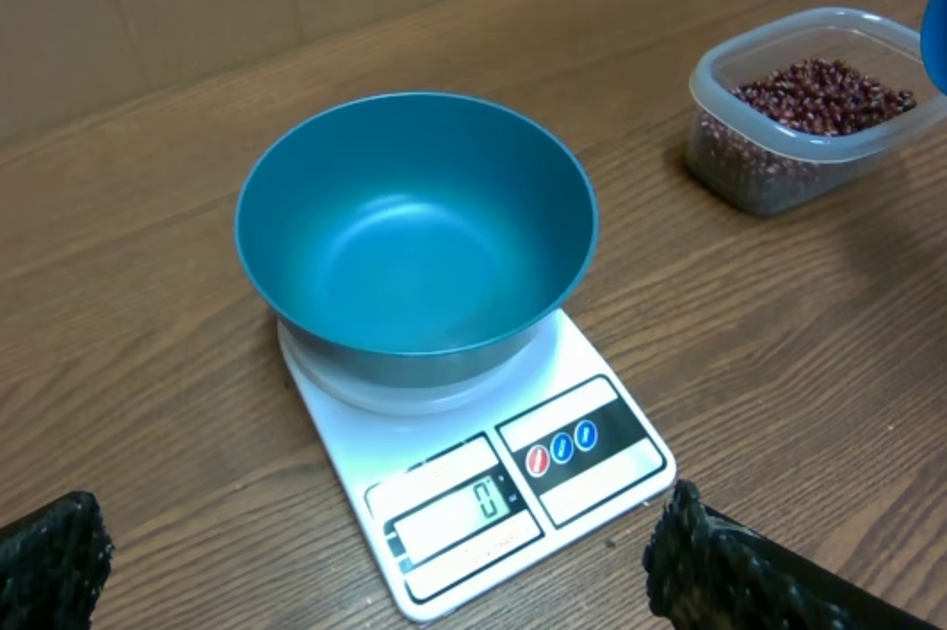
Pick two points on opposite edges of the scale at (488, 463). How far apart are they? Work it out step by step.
Real size ≈ 15.3 cm
Edges: (340, 481), (600, 357)
Size in pixels = √((600 - 340)² + (481 - 357)²) = 288 px
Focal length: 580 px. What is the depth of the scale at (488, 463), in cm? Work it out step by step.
Distance from the camera = focal length × real size / size in pixels = 580 × 15.3 / 288 = 30.8 cm
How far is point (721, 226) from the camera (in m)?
0.393
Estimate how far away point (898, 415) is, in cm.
31.0
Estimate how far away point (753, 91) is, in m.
0.405
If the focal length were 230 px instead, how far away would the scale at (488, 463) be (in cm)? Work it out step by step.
Distance from the camera = focal length × real size / size in pixels = 230 × 15.3 / 288 = 12.2 cm
